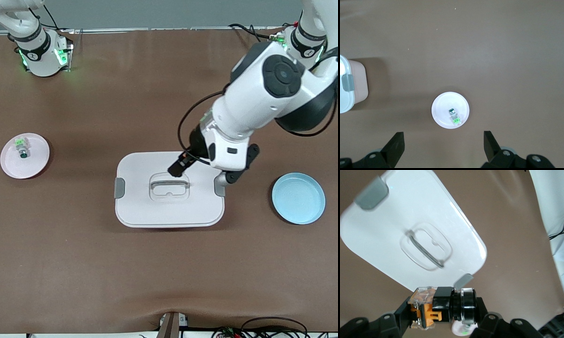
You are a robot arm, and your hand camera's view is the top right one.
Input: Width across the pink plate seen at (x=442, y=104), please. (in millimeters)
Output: It measures about 186 mm.
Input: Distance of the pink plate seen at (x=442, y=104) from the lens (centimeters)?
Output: It's 67.0 cm away.
